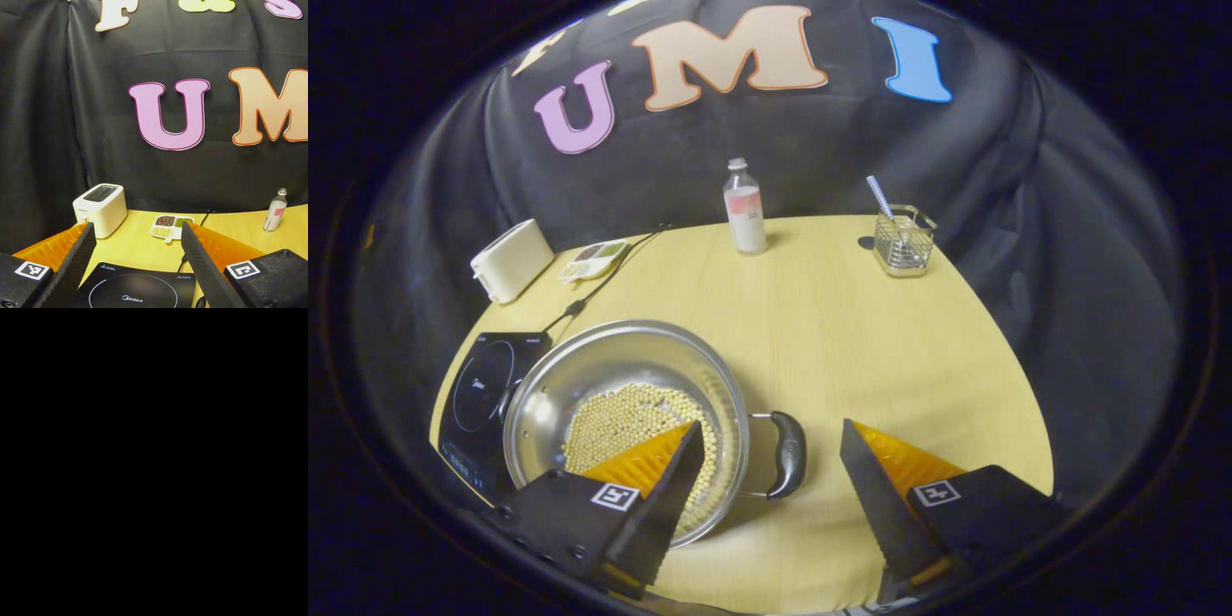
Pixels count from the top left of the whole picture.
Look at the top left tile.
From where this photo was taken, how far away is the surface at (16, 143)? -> Around 50.3 cm
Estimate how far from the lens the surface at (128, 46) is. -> Around 60.6 cm
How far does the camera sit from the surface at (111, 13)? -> Around 56.7 cm
